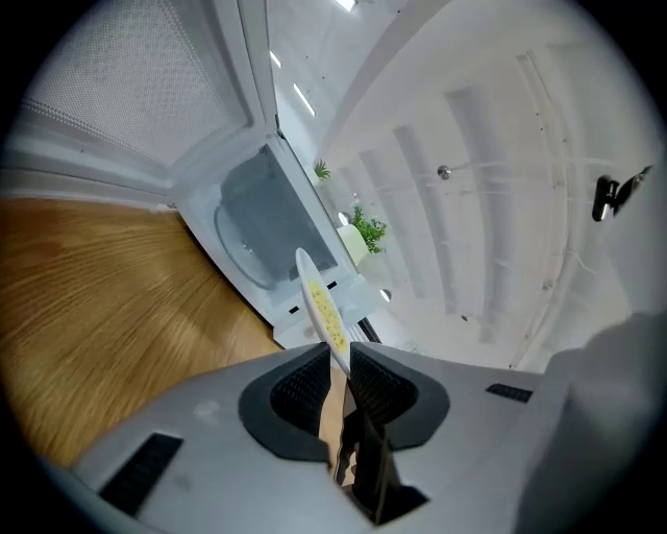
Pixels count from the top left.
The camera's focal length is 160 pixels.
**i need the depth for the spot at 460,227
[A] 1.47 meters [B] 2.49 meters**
B

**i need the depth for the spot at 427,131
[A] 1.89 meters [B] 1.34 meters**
A

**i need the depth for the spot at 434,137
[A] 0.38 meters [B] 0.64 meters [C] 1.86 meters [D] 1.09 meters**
C

